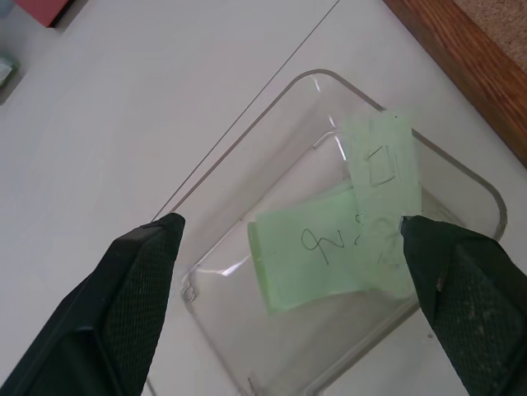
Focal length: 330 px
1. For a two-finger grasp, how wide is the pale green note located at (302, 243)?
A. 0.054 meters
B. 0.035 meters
A
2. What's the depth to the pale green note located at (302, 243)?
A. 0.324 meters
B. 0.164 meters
B
